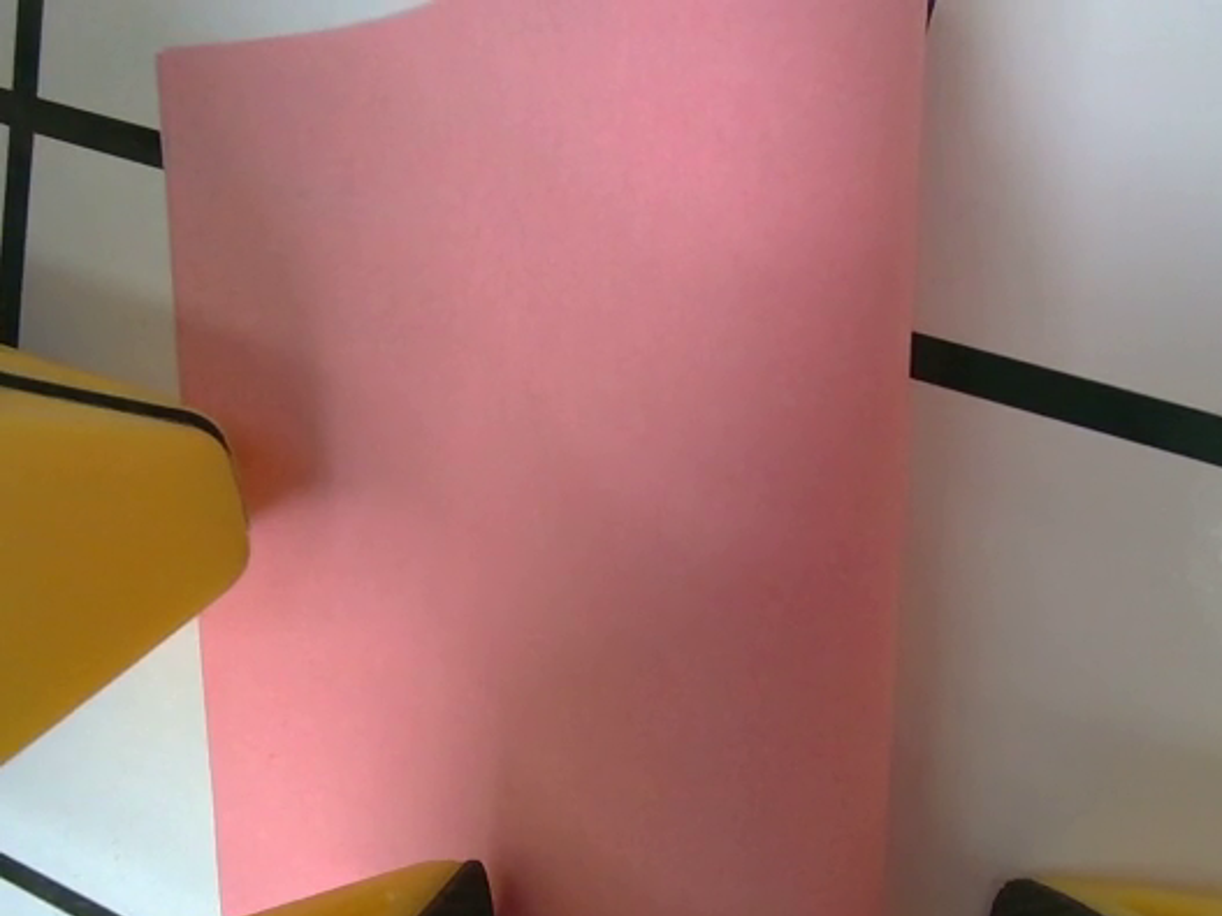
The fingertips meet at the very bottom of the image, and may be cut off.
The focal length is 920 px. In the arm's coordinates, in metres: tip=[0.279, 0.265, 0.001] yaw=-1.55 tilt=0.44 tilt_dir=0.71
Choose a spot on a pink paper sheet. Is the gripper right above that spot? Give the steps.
Pink paper sheet: at (543, 279)
Spot straight below the gripper: (761, 904)
Error right in the image ≈ -0.018 m
Error up in the image ≈ 0.062 m
Image right, in the arm's axes = (cos(yaw), sin(yaw)) = (cos(-1.55), sin(-1.55)) = (0.021, -1.000)
Image up, in the arm's axes = (-sin(yaw), cos(yaw)) = (1.000, 0.021)
Move = error right × image right + error up × image up = -0.018 × (0.021, -1.000) + 0.062 × (1.000, 0.021) = (0.062, 0.019) m
New position = tip + move = (0.279, 0.265) + (0.062, 0.019) = (0.341, 0.284) m
Length of the move = √(0.062² + 0.019²) = 0.065 m
Lined up (within 0.02 m)? 0.065 ≥ 0.02, so no
